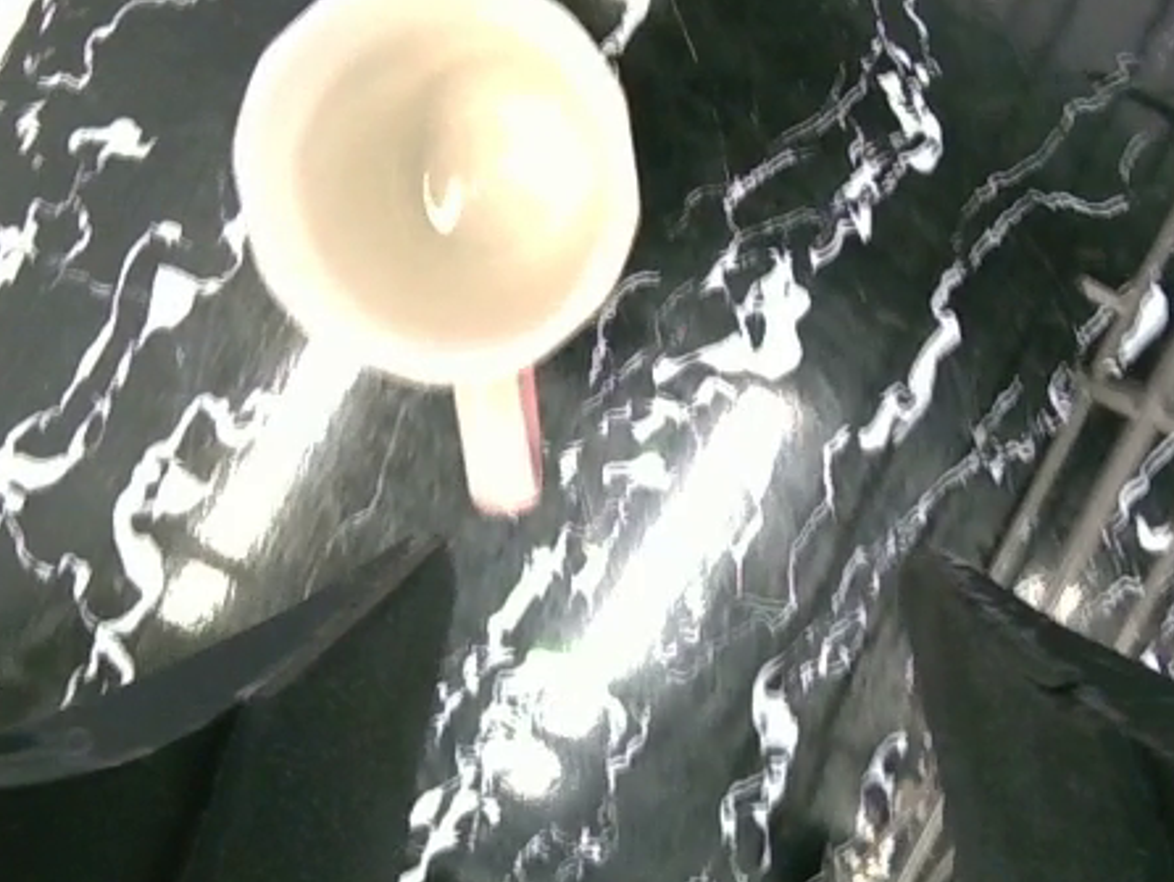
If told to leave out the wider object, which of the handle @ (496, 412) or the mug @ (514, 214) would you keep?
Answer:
the handle
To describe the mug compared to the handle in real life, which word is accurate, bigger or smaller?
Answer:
bigger
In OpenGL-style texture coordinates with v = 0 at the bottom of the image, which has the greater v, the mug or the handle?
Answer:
the mug
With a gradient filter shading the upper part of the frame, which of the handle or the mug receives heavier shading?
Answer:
the mug
